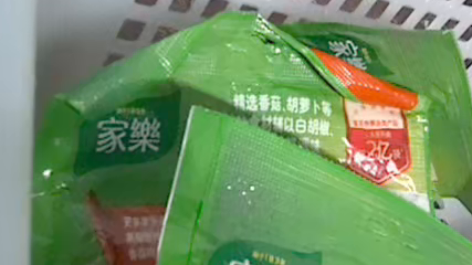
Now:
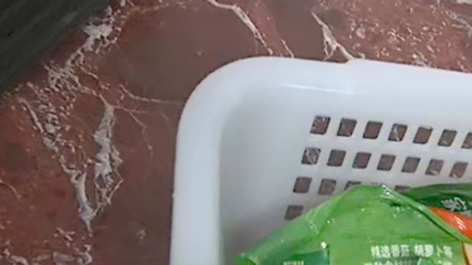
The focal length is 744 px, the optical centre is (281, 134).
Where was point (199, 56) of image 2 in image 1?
out of view
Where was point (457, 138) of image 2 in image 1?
out of view
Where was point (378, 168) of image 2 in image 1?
out of view
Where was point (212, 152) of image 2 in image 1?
out of view
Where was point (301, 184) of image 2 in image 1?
out of view
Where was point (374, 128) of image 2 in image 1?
out of view
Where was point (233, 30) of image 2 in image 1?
out of view
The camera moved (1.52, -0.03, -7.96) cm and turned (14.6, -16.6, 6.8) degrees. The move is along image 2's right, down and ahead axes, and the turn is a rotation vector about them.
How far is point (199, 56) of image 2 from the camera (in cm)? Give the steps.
Same point in image 1: out of view, so can't triangulate
Depth by eye ≈ 40.5 cm
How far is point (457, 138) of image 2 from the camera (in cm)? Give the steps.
Same point in image 1: out of view, so can't triangulate
Depth by eye ≈ 28.6 cm
